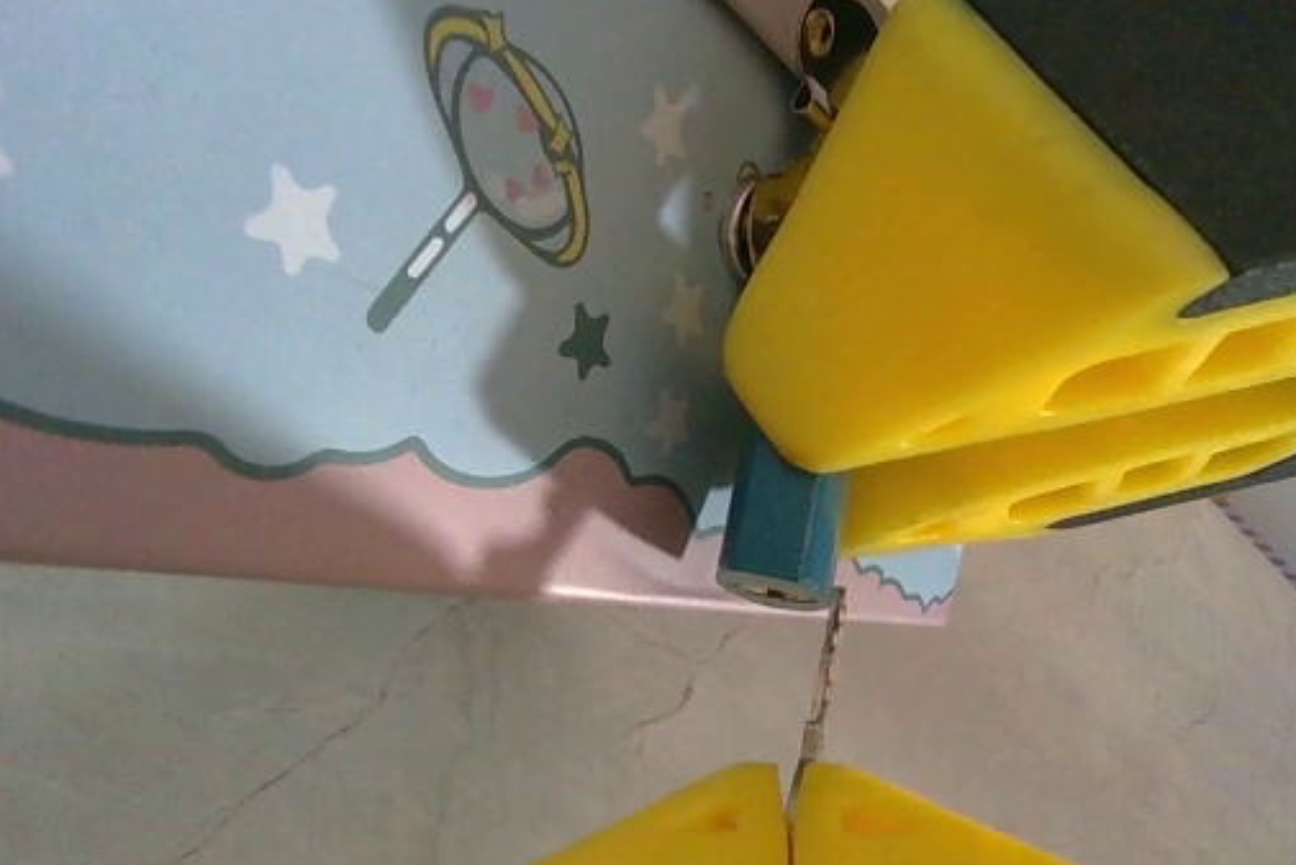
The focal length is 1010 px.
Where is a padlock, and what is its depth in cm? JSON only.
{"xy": [778, 532], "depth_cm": 9.1}
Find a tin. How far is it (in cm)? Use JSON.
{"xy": [286, 162], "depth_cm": 6.2}
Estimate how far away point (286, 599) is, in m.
0.192
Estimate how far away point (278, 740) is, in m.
0.173
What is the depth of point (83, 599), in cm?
16.9
